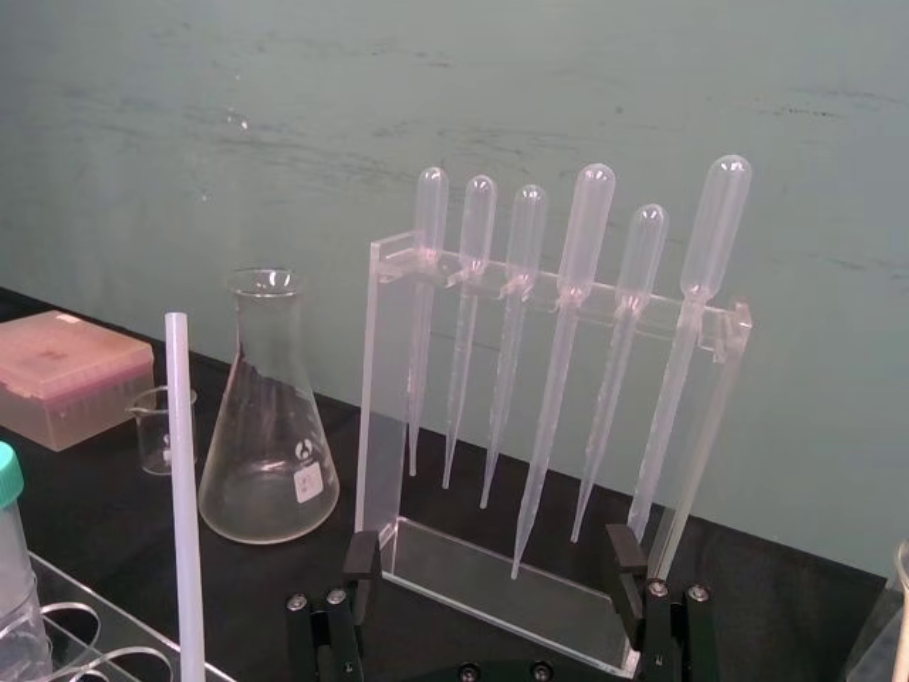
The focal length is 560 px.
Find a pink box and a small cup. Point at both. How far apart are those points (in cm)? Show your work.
Pink box: pixel (74, 375), depth ≈ 37.9 cm
Small cup: pixel (149, 405), depth ≈ 37.2 cm
Difference in the image plane ≈ 5.9 cm
Depth difference = 37.9 − 37.2 = 0.7 cm
Distance = √(difference in the image plane² + depth difference²) = √(5.9² + 0.7²) = 5.9 cm
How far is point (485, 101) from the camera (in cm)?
61.9
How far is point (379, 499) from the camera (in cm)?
31.3
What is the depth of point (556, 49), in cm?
57.2
